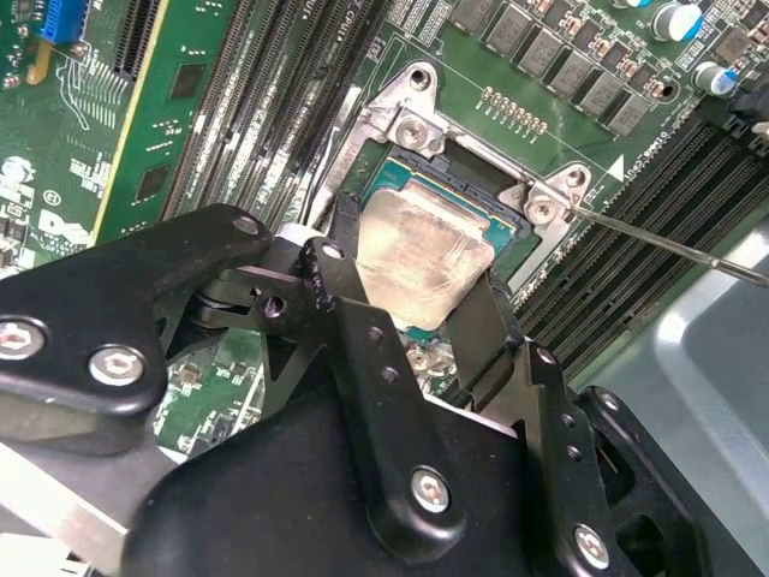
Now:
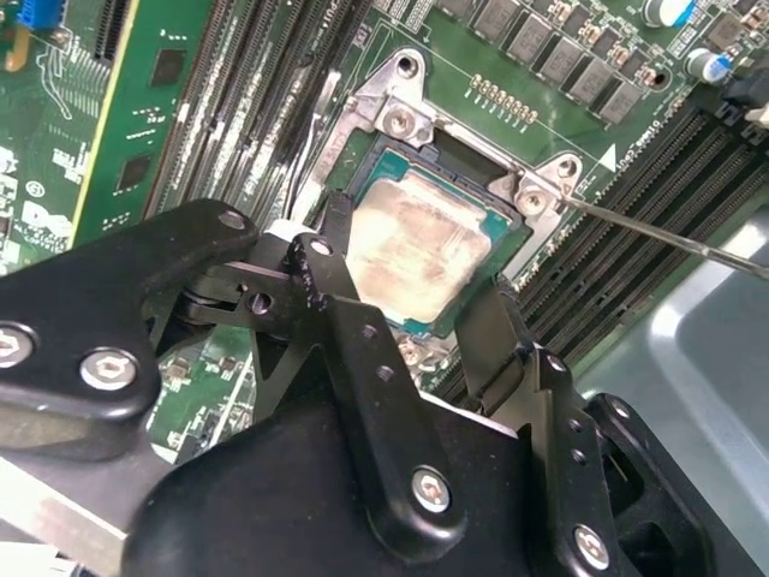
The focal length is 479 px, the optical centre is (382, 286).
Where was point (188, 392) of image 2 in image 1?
[198, 397]
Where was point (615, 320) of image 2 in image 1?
[622, 326]
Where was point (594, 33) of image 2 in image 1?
[603, 46]
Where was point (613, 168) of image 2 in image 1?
[621, 178]
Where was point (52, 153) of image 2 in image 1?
[69, 162]
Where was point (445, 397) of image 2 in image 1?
[452, 400]
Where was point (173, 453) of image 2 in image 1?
[183, 456]
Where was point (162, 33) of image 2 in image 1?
[183, 48]
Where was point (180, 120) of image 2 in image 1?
[196, 131]
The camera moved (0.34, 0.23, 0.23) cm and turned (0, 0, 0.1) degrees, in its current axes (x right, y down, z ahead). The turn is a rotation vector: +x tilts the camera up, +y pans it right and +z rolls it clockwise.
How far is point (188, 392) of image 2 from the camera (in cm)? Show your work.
In image 1: (198, 397)
Lens distortion: small
Corrected for the turn = (198, 397) rotated by (0, 0, -0.1) degrees = (198, 397)
Disparity in x = 198 - 188 = 10 px
Pixels from centre = 198 - 382 = -184 px
Depth = (focal length * move right - pixels from centre * move ahead) / disparity = (479 * 0.34 - (-184) * 0.23) / 10 = (162.86 - (-42.32)) / 10 = 205.18 / 10 = 20.5 cm
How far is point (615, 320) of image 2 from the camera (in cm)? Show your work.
In image 1: (622, 326)
Lens distortion: small
Corrected for the turn = (622, 326) rotated by (0, 0, -0.1) degrees = (622, 326)
Disparity in x = 622 - 615 = 7 px, too small to triangulate
Depth by eye: about 17.1 cm
